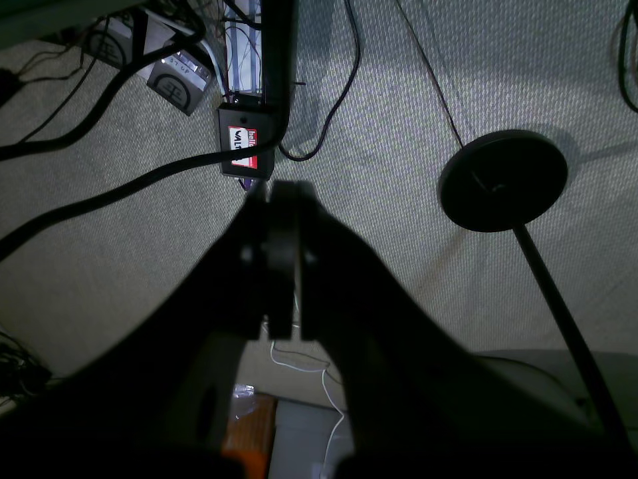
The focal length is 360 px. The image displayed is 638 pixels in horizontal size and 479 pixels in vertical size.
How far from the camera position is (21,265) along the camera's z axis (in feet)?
3.41

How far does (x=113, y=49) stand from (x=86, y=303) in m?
0.87

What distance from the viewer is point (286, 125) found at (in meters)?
0.60

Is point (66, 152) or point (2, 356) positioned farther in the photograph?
point (2, 356)

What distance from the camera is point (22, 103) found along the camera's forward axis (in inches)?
26.88

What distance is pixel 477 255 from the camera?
32.33 inches

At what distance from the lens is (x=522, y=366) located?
1068 mm

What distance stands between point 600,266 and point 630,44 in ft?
1.47

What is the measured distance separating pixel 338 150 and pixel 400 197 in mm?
159

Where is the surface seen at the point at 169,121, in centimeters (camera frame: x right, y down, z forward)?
(-28.8, -22.7, 68.0)

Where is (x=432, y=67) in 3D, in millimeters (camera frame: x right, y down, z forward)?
(173, -265, 577)

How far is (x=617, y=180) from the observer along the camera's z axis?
26.56 inches

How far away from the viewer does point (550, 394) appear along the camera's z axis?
104.0cm

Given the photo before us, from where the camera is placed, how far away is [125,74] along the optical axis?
0.62 m

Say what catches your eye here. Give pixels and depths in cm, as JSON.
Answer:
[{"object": "labelled black box", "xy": [240, 136], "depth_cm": 59.6}]

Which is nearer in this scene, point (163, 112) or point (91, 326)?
point (163, 112)

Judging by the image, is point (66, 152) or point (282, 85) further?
point (66, 152)

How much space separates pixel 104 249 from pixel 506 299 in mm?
1036
